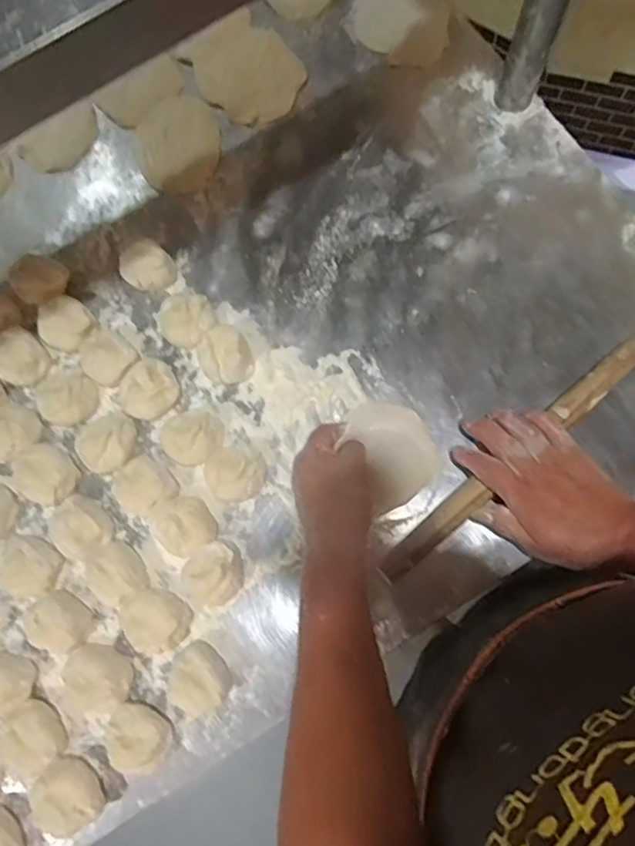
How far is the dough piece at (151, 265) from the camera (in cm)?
57.4
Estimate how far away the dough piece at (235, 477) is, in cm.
52.7
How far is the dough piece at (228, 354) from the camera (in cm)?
53.9
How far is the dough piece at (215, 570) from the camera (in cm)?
49.5
